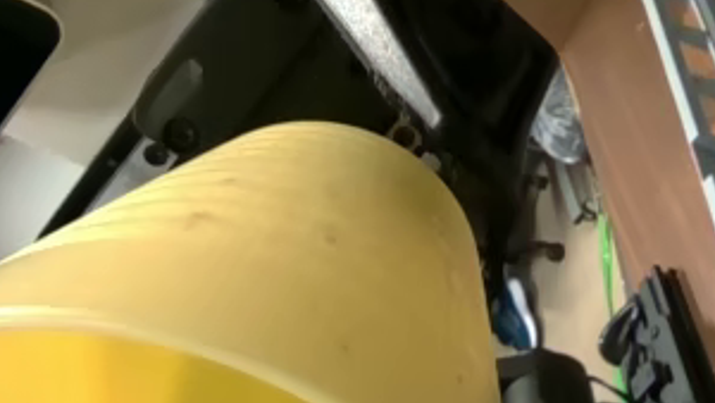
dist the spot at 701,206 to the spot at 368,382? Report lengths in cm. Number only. 52.6
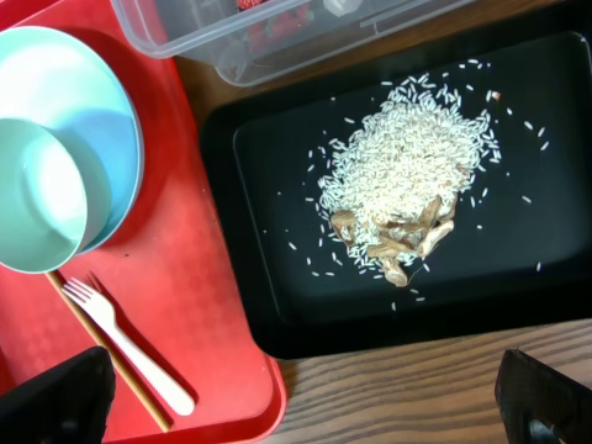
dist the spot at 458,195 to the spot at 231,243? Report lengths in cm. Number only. 16.6
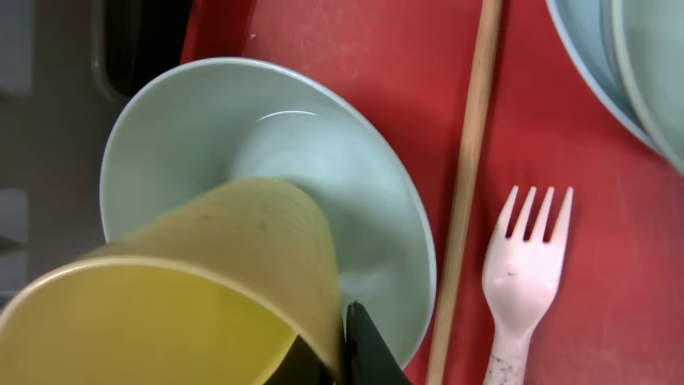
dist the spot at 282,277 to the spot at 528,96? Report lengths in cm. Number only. 9.6
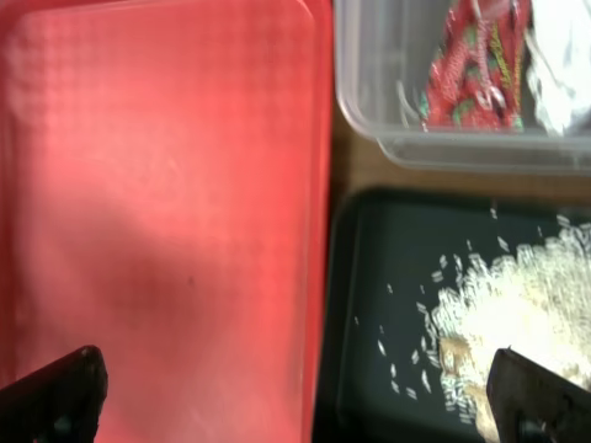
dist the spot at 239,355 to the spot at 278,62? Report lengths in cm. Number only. 21.4
